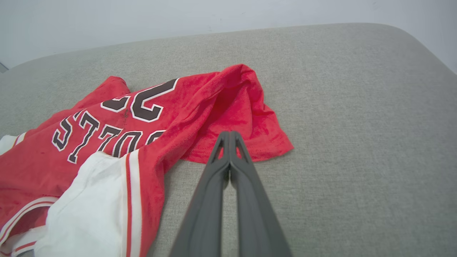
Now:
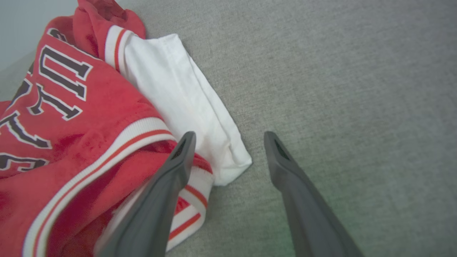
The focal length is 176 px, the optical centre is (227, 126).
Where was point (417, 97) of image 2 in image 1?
[378, 152]
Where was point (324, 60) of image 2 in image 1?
[332, 120]
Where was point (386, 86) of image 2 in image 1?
[363, 143]
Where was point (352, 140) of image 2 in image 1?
[340, 166]
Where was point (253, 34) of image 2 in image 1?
[292, 93]
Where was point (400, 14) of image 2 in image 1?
[379, 106]
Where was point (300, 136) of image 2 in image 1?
[312, 158]
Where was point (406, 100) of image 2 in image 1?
[372, 152]
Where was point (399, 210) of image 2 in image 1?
[359, 206]
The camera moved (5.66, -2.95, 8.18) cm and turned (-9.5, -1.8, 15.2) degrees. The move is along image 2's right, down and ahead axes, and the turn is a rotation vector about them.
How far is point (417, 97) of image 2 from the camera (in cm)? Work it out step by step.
Match in image 1: (378, 152)
Lens distortion: too large to triangulate
Depth by eye ≈ 9.9 cm
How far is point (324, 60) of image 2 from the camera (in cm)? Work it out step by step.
Match in image 1: (332, 120)
Lens distortion: small
Corrected for the turn = (332, 120) rotated by (9.5, 1.8, -15.2) degrees = (334, 60)
Shift in x = 334 − 324 = 10 px
Pixels from centre = 334 − 227 = 107 px
Depth = (focal length × move right − pixels from centre × move ahead) / shift = (176 × 5.66 − 107 × 8.18) / 10 = (996.16 − 875.26) / 10 = 120.9 / 10 = 12.1 cm
